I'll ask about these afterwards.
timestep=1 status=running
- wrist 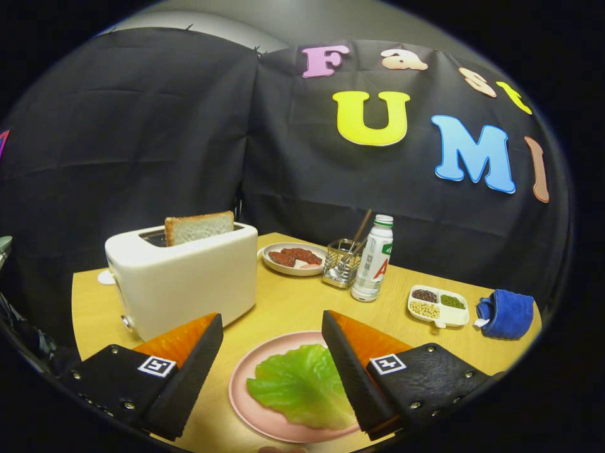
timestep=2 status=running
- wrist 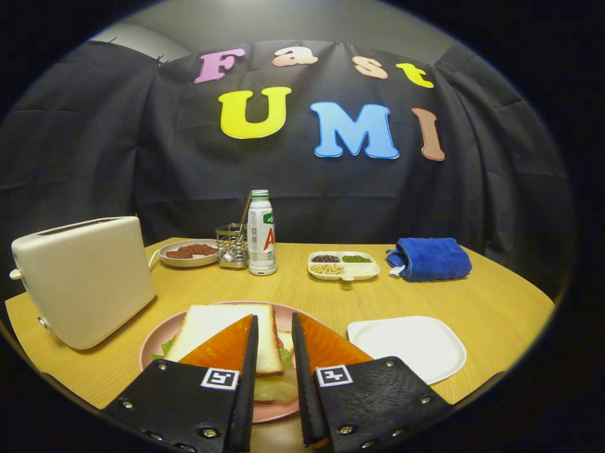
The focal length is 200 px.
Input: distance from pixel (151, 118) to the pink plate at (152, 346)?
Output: Around 43.4 inches.
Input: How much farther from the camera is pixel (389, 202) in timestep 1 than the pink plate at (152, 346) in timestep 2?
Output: 21.5 inches.
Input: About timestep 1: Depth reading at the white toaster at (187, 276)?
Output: Around 7.5 inches.
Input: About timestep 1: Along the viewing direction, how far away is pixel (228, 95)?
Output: Around 28.4 inches.
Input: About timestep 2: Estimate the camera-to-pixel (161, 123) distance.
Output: Around 26.3 inches.
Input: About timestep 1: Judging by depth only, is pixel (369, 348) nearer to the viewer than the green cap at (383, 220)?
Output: Yes.
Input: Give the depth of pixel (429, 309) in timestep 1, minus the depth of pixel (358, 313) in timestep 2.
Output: 1.8 inches.
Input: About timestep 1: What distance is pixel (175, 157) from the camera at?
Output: Around 24.6 inches.
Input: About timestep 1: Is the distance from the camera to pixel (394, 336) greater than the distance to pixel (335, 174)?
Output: No.
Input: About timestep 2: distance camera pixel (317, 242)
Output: Around 31.3 inches.
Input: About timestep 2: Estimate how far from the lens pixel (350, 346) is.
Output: Around 3.6 inches.
